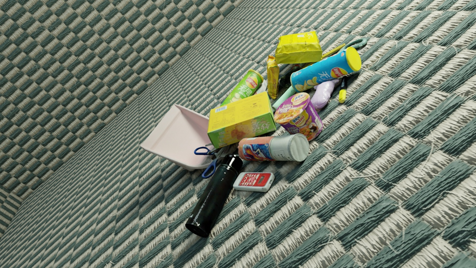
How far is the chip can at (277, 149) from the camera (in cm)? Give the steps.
Edges: (237, 147), (309, 147)
Real size across the line of sight ≈ 19.7 cm
Size in pixels = 309 − 237 = 72 px
Focal length ≈ 340 px
Depth = focal length × real size / size in pixels = 340 × 19.7 / 72 = 93.0 cm
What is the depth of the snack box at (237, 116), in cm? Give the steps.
Edges: (207, 130), (272, 110)
Real size across the line of sight ≈ 22.2 cm
Size in pixels = √((272 − 207)² + (130 − 110)²) = 68 px
Depth = focal length × real size / size in pixels = 340 × 22.2 / 68 = 111.0 cm
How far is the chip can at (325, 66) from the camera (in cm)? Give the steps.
Edges: (292, 87), (360, 56)
Real size across the line of sight ≈ 22.5 cm
Size in pixels = √((360 − 292)² + (87 − 56)²) = 75 px
Depth = focal length × real size / size in pixels = 340 × 22.5 / 75 = 102.0 cm
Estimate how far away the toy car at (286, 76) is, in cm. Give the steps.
Edges: (296, 64), (280, 87)
Real size across the line of sight ≈ 10.0 cm
Size in pixels = √((296 − 280)² + (87 − 64)²) = 28 px
Depth = focal length × real size / size in pixels = 340 × 10.0 / 28 = 121.4 cm
